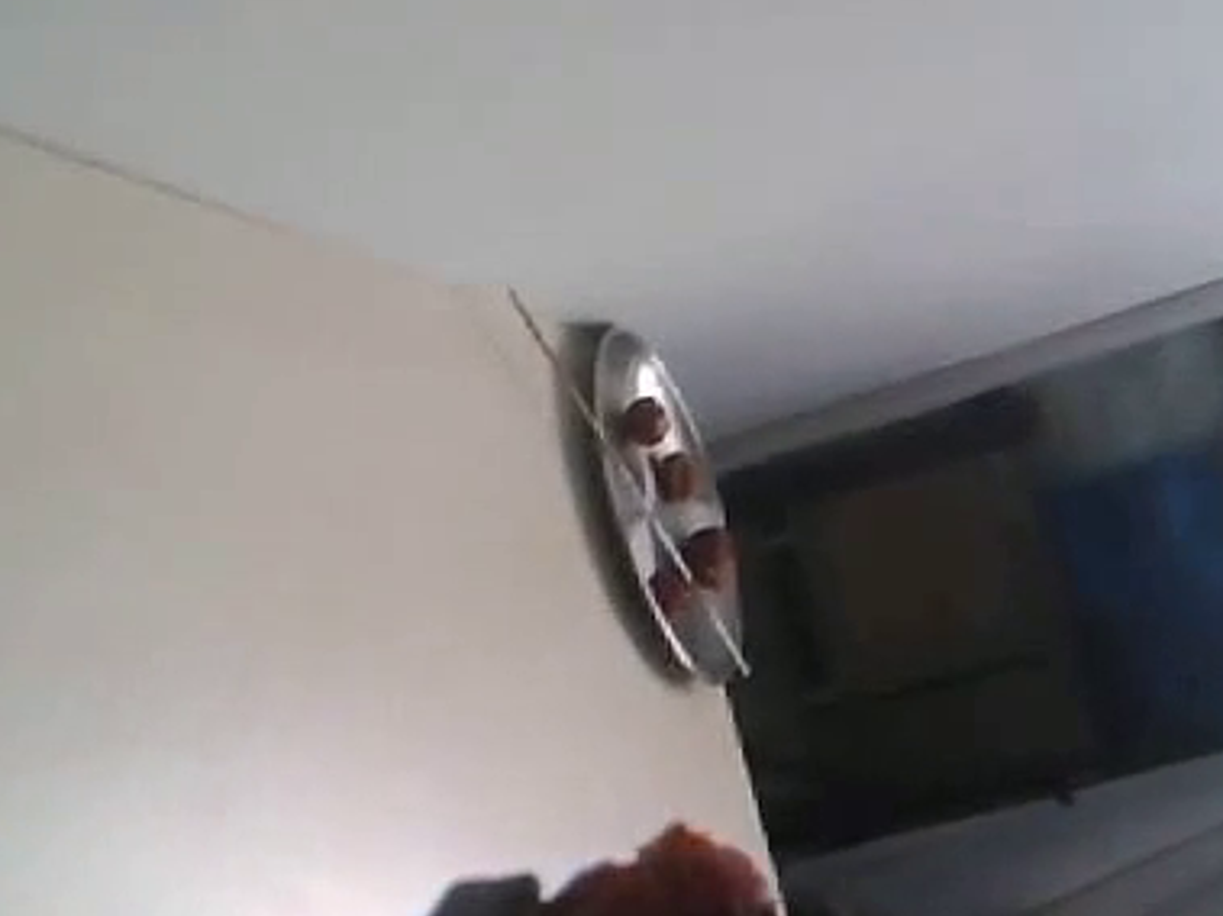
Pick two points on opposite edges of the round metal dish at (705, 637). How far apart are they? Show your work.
True size ≈ 20.1 cm
Opposite edges: (613, 329), (719, 682)
Size in the image = √((719 − 613)² + (682 − 329)²) = 369 px
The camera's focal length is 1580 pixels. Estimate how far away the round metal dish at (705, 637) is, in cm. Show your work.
Depth = focal length × true size ÷ size in the image = 1580 × 20.1 ÷ 369 = 86.1 cm
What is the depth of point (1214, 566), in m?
3.27
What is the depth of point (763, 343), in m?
1.05
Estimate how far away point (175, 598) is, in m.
0.43
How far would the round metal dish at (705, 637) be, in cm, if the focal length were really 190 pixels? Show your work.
Depth = focal length × true size ÷ size in the image = 190 × 20.1 ÷ 369 = 10.3 cm
